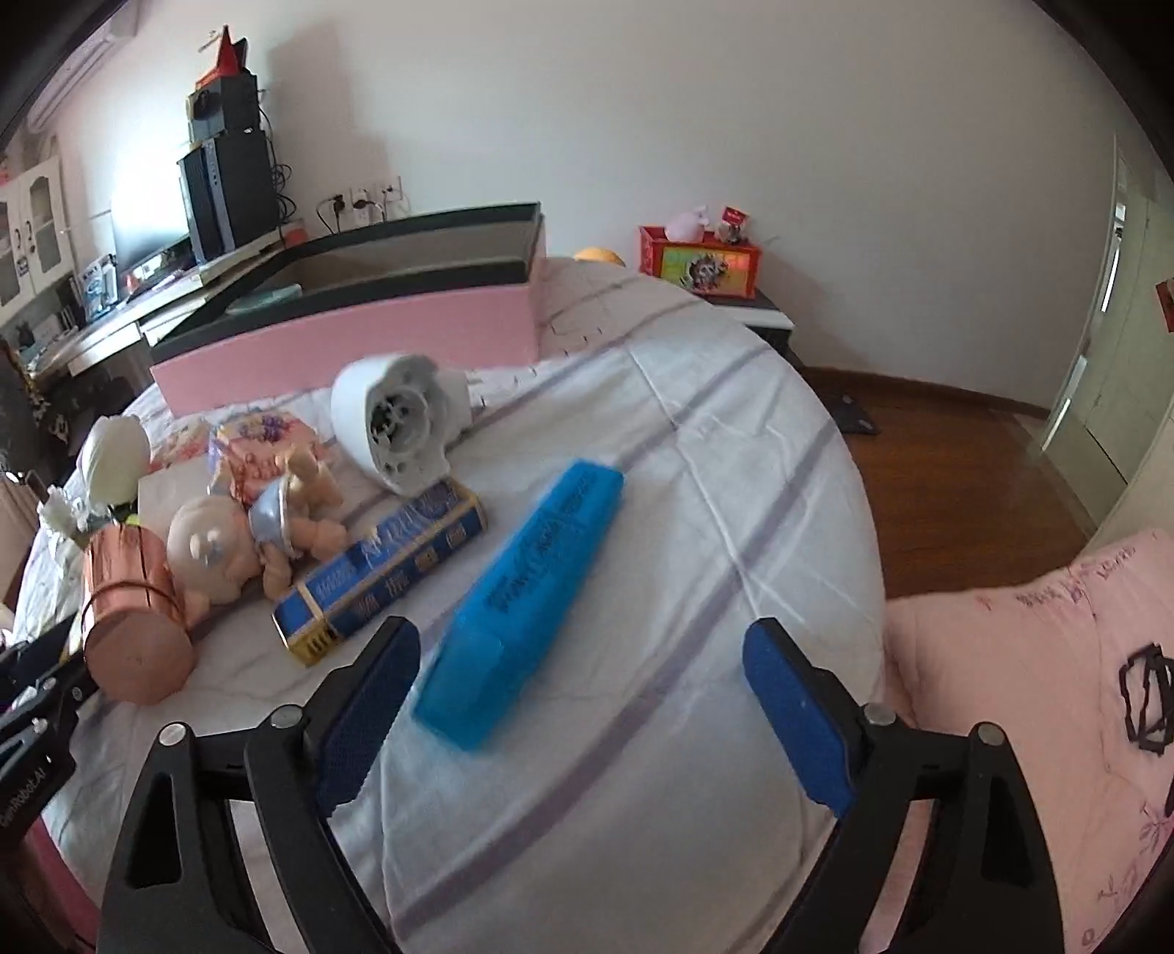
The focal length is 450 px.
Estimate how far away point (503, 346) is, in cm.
22.8
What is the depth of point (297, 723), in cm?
6.3
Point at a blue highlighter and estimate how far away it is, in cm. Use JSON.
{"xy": [503, 630], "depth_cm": 11.1}
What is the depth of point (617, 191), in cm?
112.5
